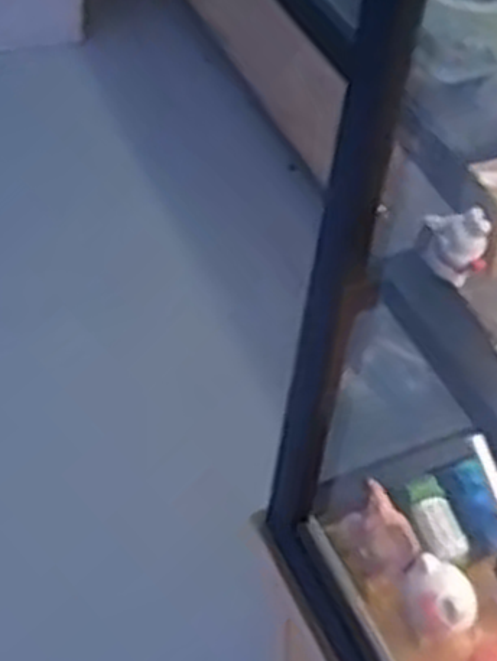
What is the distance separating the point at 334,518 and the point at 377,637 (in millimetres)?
101

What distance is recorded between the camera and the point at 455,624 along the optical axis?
93.4cm

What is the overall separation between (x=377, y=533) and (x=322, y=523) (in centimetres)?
5.7

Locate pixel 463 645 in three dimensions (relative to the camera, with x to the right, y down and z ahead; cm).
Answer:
(16.9, 24.6, 96.0)

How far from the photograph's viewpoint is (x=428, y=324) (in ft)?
2.831

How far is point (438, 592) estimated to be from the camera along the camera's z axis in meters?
0.940

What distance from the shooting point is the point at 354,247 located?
82.2cm

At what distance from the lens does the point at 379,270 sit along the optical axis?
2.732 ft

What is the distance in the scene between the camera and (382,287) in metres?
0.840

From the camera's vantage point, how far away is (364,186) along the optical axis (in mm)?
791

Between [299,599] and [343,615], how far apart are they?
0.064 m

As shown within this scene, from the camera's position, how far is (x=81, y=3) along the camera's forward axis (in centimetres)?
274.6

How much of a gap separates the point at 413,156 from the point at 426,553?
0.345m

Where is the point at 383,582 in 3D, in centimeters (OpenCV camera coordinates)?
(11.1, 20.5, 99.5)

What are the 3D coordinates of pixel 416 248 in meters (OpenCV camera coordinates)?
(0.123, -0.061, 0.838)

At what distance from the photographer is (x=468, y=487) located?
40.35 inches

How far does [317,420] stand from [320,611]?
0.635 feet

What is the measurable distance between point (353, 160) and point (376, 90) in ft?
0.184
